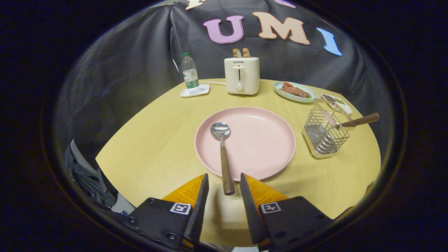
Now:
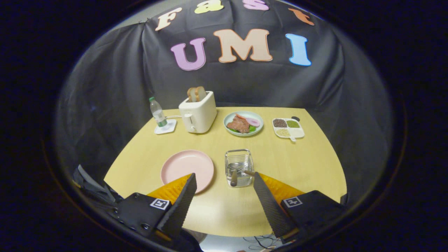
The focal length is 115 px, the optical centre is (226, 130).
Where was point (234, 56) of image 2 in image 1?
[274, 34]
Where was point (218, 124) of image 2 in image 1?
[265, 90]
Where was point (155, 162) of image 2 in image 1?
[180, 125]
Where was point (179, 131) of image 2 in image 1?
[216, 94]
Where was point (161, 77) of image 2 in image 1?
[190, 48]
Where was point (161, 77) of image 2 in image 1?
[191, 48]
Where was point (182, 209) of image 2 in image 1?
on the gripper
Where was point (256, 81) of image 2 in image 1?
[296, 59]
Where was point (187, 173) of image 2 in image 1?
[241, 137]
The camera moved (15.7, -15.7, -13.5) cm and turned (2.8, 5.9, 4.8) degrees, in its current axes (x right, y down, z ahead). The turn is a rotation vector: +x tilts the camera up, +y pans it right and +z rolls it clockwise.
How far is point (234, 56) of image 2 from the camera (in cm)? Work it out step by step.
Same point in image 1: (274, 34)
Lens distortion: too large to triangulate
Depth: about 60.1 cm
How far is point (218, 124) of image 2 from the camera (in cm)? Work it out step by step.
Same point in image 1: (265, 90)
Lens distortion: too large to triangulate
Depth: about 64.1 cm
